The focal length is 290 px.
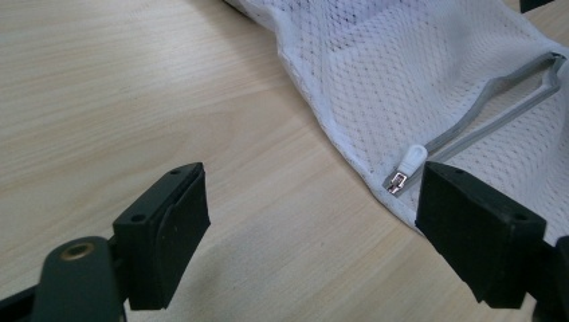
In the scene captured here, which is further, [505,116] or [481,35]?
[481,35]

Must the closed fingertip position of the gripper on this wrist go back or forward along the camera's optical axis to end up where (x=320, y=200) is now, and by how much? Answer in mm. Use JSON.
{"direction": "forward", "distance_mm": 41}

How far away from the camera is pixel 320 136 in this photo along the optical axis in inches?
7.01

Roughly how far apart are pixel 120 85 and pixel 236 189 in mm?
99

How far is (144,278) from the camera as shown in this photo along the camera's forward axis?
66mm

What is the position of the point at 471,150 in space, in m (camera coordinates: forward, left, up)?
(0.182, -0.119, 0.006)

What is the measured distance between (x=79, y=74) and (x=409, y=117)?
0.676 feet

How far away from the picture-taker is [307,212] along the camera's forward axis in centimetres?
14.9

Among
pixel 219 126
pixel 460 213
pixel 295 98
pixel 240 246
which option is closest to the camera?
pixel 460 213

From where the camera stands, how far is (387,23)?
0.225 metres

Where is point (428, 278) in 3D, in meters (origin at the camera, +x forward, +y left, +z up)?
(0.140, -0.071, -0.057)

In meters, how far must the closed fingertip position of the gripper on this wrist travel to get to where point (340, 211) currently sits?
0.048

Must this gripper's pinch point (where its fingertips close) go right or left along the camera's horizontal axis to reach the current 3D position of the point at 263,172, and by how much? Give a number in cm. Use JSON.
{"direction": "left", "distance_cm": 2.1}

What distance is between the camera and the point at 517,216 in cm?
6.3

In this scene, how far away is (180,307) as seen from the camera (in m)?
0.116

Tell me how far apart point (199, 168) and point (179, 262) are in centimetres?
3.0

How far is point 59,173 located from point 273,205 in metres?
0.104

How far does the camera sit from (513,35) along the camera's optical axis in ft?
0.915

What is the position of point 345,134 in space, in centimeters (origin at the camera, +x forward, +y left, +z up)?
(17.6, -3.8, 1.5)

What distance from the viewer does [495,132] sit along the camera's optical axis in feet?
0.633

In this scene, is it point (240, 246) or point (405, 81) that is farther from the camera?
point (405, 81)

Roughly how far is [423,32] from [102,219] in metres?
0.250

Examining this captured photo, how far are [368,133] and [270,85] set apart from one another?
2.83 inches

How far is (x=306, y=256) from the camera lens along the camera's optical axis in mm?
136

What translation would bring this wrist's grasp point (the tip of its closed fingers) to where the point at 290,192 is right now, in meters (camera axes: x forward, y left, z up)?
(0.041, 0.007, -0.010)

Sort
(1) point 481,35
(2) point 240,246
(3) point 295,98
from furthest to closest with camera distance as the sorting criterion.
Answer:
(1) point 481,35
(3) point 295,98
(2) point 240,246

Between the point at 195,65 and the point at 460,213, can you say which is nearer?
the point at 460,213
